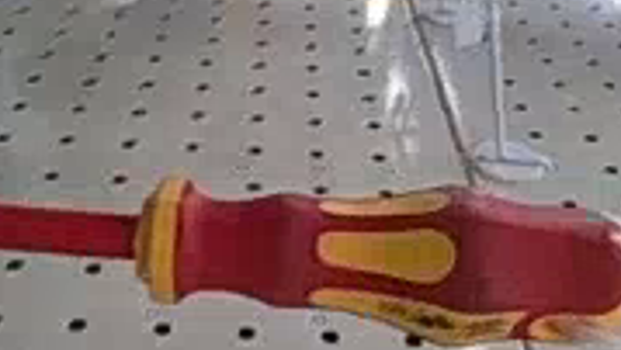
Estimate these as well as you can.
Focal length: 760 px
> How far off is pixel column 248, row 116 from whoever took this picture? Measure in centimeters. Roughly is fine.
38 cm.
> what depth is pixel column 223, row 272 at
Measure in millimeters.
148 mm.
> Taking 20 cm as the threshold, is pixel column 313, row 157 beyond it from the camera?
Yes.
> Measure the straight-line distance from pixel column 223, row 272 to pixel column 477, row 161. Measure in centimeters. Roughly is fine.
23 cm.
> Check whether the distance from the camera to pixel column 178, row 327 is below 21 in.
Yes.
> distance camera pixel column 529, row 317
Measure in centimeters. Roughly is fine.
15 cm.
